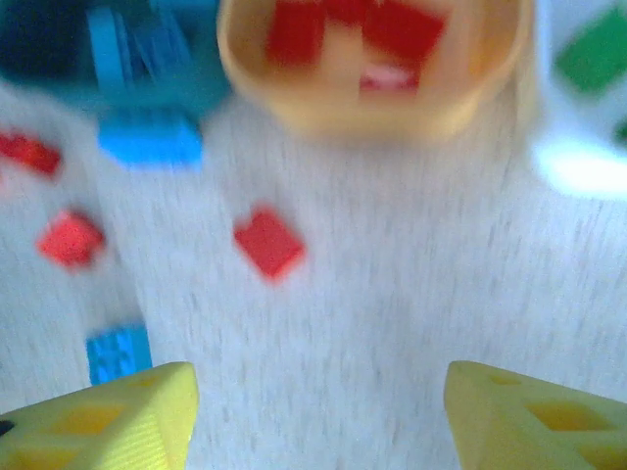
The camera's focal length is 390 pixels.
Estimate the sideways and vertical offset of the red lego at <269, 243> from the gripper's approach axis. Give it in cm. 3.0 centimeters left, then 3.6 centimeters down
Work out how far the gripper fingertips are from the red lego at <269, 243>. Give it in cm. 15.3 centimeters
